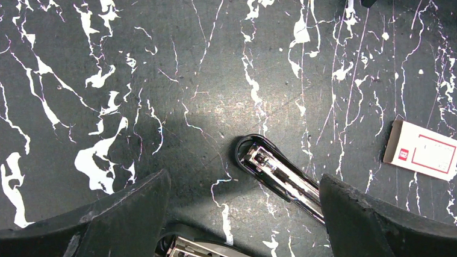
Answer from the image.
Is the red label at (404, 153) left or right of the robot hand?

right

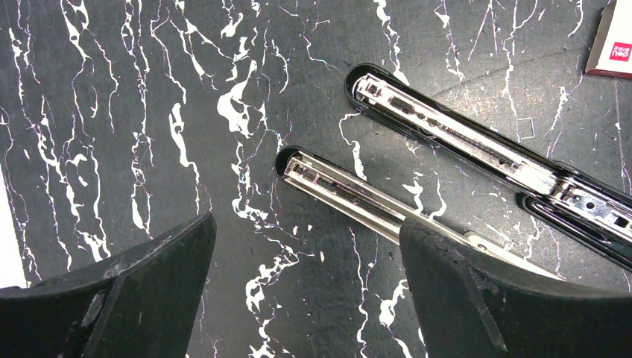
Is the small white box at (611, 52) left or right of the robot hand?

right

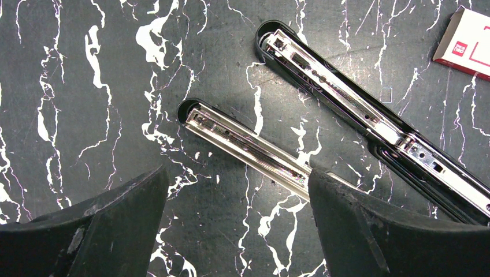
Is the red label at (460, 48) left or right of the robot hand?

right

